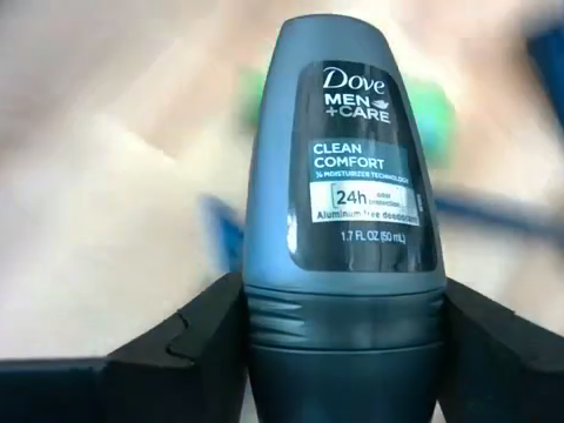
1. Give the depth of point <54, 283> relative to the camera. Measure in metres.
That's 0.176 m.
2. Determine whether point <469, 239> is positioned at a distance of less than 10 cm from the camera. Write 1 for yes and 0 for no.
0
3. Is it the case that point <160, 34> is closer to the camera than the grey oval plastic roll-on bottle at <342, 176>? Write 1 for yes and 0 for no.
0
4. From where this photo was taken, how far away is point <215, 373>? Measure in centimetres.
Approximately 6.6 cm.
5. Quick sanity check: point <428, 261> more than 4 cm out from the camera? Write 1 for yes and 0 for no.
1
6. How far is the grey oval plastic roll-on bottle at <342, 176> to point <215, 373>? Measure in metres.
0.047 m
